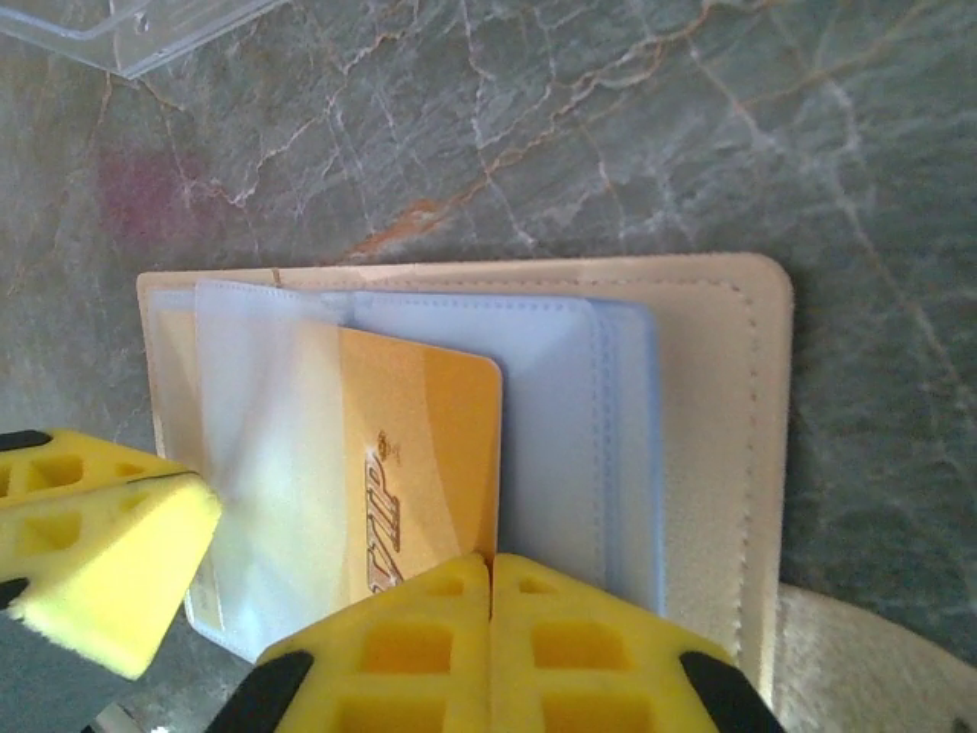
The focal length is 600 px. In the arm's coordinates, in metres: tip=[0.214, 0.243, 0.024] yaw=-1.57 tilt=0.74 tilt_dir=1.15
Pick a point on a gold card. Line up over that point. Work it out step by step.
Gold card: at (420, 443)
Spot straight below the gripper: (531, 563)
Gap right in the picture ≈ -0.018 m
Gap up in the picture ≈ 0.020 m
Picture right, in the arm's axes = (cos(yaw), sin(yaw)) = (cos(-1.57), sin(-1.57)) = (0.001, -1.000)
Picture up, in the arm's axes = (-sin(yaw), cos(yaw)) = (1.000, 0.001)
Move = gap right · picture right + gap up · picture up = -0.018 · (0.001, -1.000) + 0.020 · (1.000, 0.001) = (0.020, 0.018) m
Goal = tip + move = (0.214, 0.243) + (0.020, 0.018) = (0.234, 0.261) m
Distance to move = √(0.020² + 0.018²) = 0.027 m
Lined up already (within 0.02 m)? 0.027 ≥ 0.02, so no
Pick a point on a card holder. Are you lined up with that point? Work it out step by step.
Card holder: at (719, 428)
Spot straight below the gripper: (531, 563)
Gap right in the picture ≈ 0.029 m
Gap up in the picture ≈ 0.030 m
Picture right, in the arm's axes = (cos(yaw), sin(yaw)) = (cos(-1.57), sin(-1.57)) = (0.001, -1.000)
Picture up, in the arm's axes = (-sin(yaw), cos(yaw)) = (1.000, 0.001)
Move = gap right · picture right + gap up · picture up = 0.029 · (0.001, -1.000) + 0.030 · (1.000, 0.001) = (0.030, -0.029) m
Goal = tip + move = (0.214, 0.243) + (0.030, -0.029) = (0.244, 0.214) m
Distance to move = √(0.030² + (-0.029)²) = 0.042 m
Lined up (within 0.02 m)? 0.042 ≥ 0.02, so no
